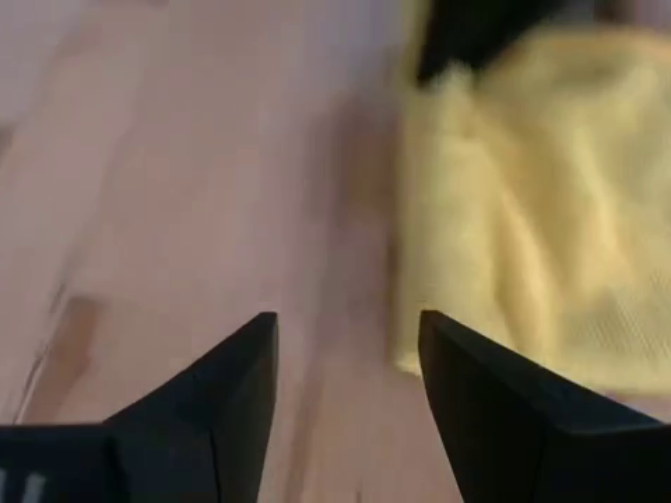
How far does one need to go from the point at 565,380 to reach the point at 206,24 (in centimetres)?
18.6

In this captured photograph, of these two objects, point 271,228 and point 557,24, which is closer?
point 271,228

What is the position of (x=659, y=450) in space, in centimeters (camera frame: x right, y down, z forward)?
(3.0, 1.9, 4.3)

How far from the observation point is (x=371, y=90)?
18.0cm

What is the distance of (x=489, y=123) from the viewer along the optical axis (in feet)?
0.59

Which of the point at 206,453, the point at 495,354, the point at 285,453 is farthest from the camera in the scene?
the point at 285,453

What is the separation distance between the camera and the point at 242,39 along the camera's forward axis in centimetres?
18.5

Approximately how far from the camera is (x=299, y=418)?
0.448 ft

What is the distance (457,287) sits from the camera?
151mm

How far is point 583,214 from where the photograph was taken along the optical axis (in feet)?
0.55

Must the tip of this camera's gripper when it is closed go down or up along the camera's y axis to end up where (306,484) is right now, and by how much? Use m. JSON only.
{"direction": "down", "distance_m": 0.049}

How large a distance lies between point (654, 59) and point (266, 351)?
0.21 meters

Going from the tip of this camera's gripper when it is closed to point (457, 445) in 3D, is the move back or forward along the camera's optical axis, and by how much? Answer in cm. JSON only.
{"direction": "back", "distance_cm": 2.4}

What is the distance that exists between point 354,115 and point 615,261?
0.351 feet

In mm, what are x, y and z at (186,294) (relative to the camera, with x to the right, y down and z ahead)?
(-49, 14, 147)

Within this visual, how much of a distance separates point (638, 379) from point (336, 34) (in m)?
0.17

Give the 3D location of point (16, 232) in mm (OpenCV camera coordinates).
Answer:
(-111, -7, 150)

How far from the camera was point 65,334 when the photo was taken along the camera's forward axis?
139 mm

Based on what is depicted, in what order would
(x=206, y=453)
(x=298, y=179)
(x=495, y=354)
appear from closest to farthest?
(x=206, y=453) → (x=495, y=354) → (x=298, y=179)

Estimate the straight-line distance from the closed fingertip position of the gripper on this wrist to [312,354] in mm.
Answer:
38

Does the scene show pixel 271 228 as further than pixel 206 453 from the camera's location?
Yes

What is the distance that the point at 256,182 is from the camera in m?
0.16

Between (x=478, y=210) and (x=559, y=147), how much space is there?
0.05 meters

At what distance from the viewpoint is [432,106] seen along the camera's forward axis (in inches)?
6.93

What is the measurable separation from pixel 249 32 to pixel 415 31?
70 mm

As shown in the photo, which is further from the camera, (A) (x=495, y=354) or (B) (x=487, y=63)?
(B) (x=487, y=63)

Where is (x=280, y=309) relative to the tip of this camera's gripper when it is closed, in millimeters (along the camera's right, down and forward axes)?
(-23, 0, 38)
